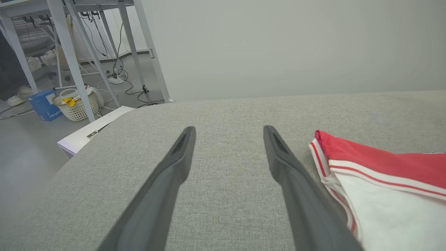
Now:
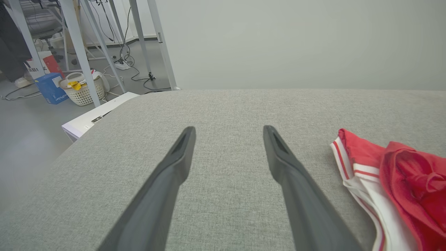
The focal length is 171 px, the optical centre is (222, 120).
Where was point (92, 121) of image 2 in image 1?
[87, 136]
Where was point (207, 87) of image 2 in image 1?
[199, 98]
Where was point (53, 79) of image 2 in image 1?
[47, 96]
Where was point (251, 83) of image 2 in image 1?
[241, 92]
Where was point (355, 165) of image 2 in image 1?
[330, 161]
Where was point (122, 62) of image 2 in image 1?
[115, 76]
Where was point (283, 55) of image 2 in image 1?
[268, 65]
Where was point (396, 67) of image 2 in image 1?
[375, 71]
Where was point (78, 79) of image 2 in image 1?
[72, 95]
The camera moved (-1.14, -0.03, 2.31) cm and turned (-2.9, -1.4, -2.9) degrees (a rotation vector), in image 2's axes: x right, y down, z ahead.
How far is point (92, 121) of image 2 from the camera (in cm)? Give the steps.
In image 1: (87, 136)
Lens distortion: small
With the camera's turn undone = (87, 136) rotated by (2.9, 1.4, 2.9) degrees = (94, 120)
Parallax in x = 94 - 92 = 2 px, too small to triangulate
Depth by eye: about 67.6 cm
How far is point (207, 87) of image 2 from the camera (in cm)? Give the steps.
In image 1: (199, 98)
Lens distortion: small
With the camera's turn undone = (199, 98) rotated by (2.9, 1.4, 2.9) degrees = (204, 88)
Parallax in x = 204 - 207 = -3 px, too small to triangulate
Depth by eye: about 62.8 cm
